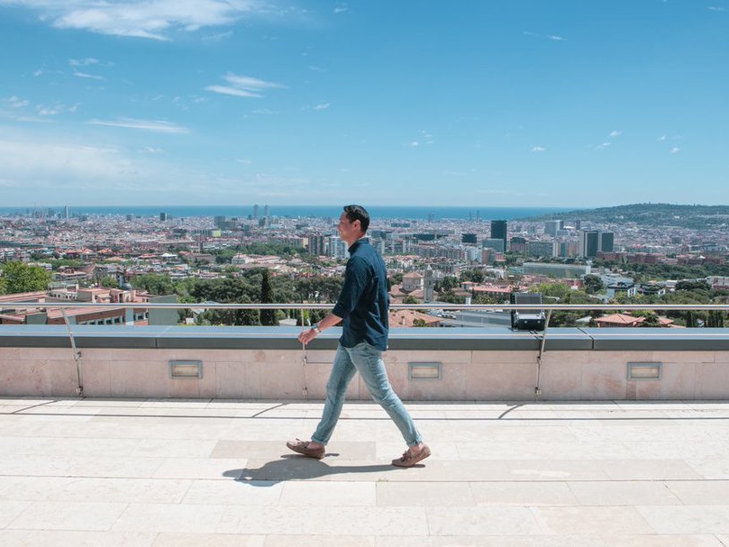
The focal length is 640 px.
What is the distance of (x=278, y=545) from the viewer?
3352mm

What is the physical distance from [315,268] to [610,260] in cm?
1984

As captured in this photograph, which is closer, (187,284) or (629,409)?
(629,409)

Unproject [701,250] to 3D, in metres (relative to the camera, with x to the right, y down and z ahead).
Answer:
(20.48, -1.37, 38.97)

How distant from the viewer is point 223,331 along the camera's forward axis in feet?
20.4

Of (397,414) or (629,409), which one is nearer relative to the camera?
(397,414)

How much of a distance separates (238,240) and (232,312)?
2752 inches

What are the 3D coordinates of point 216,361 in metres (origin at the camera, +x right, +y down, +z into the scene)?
(-1.36, 0.81, 5.94)

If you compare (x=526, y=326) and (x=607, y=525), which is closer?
(x=607, y=525)

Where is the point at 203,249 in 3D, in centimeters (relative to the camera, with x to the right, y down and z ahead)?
(-1666, -251, 6631)

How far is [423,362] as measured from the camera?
5.94 m

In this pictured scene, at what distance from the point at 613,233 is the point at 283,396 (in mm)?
49042

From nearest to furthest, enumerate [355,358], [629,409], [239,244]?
[355,358] < [629,409] < [239,244]

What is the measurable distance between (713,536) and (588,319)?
3.35 m

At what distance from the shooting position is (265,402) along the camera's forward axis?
592 centimetres

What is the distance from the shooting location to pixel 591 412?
5.68m

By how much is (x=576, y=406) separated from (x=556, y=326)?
3.85 ft

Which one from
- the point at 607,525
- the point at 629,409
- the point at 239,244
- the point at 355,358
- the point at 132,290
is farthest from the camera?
the point at 239,244

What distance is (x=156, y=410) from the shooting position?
5.67 meters

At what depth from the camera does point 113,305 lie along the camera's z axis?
5.38 meters

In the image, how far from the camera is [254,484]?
4.12m

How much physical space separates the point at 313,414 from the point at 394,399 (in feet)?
4.91

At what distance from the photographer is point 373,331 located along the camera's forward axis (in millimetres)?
4189
